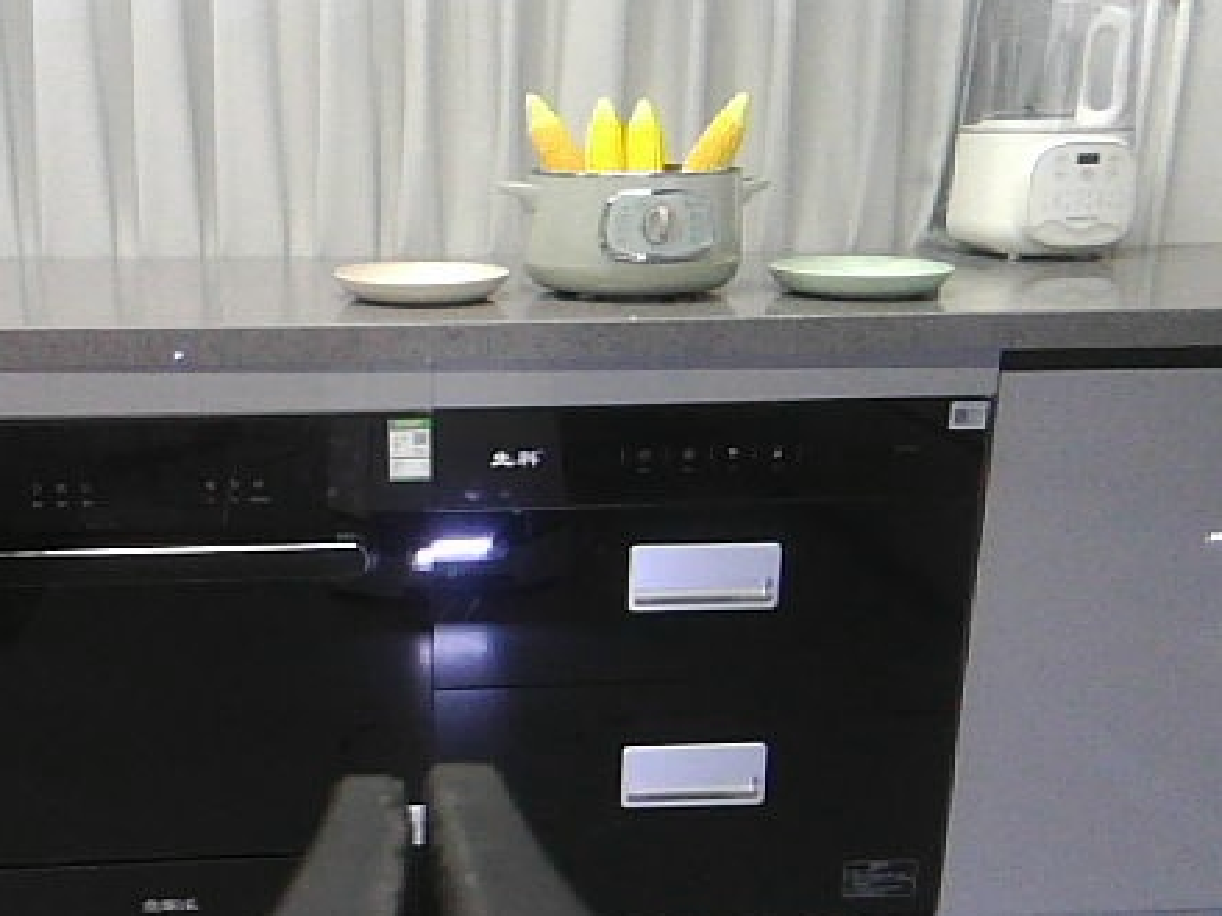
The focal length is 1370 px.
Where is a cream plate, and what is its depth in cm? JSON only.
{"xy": [421, 282], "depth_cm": 159.8}
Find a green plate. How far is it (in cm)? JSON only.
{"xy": [861, 274], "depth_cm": 158.8}
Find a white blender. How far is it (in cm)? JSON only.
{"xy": [1048, 118], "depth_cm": 183.3}
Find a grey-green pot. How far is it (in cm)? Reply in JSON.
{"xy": [630, 229], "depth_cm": 143.7}
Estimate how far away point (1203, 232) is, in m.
2.034
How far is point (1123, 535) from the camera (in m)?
1.483
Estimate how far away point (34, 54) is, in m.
1.861
